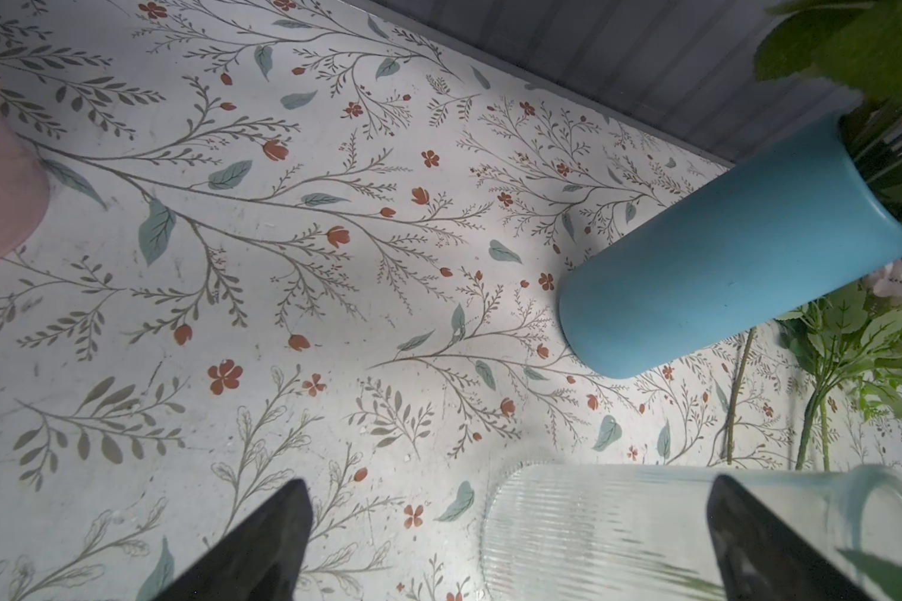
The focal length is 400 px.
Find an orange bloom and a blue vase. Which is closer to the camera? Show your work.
Orange bloom: pixel (223, 373), depth ~ 22.0 cm
Blue vase: pixel (786, 227), depth ~ 19.3 cm
Depths: 19.3 < 22.0
Closer: blue vase
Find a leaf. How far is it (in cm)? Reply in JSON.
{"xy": [465, 497], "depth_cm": 25.3}
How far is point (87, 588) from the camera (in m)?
0.169
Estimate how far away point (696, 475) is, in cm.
16.4
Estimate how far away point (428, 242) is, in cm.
31.3
